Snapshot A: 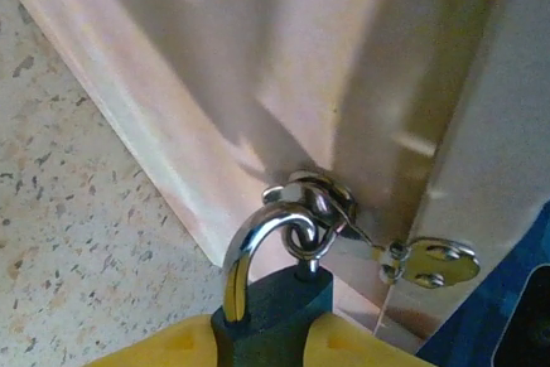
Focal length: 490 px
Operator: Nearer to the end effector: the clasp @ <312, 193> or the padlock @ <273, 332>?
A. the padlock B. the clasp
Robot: A
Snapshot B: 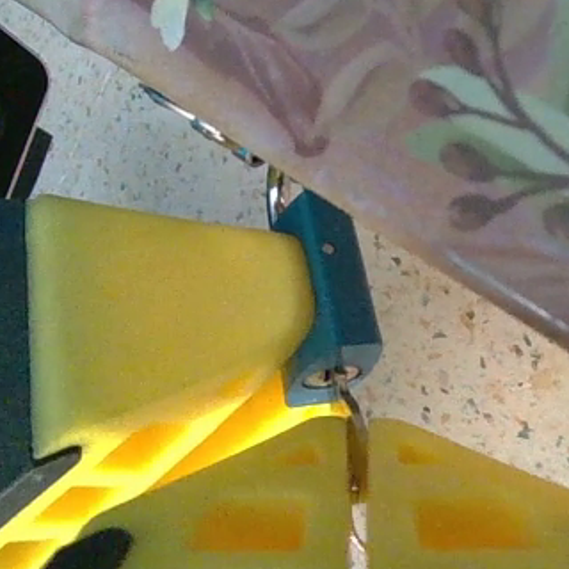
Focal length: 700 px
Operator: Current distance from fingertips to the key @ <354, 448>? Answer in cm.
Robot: 1.1 centimeters
